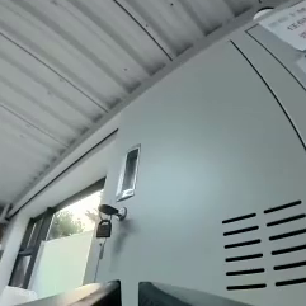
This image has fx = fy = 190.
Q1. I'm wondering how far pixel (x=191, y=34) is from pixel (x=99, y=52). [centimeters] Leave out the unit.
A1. 67.0

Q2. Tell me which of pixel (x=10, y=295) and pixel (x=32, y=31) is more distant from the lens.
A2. pixel (x=32, y=31)

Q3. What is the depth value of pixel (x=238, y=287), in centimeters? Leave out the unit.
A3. 11.6

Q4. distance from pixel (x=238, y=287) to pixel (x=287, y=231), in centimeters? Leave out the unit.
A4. 5.4

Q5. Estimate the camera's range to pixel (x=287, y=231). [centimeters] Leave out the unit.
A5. 12.0

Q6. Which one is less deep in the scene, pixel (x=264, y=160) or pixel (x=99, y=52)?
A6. pixel (x=264, y=160)

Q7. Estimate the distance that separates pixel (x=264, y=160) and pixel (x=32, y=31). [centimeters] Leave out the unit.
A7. 173.3

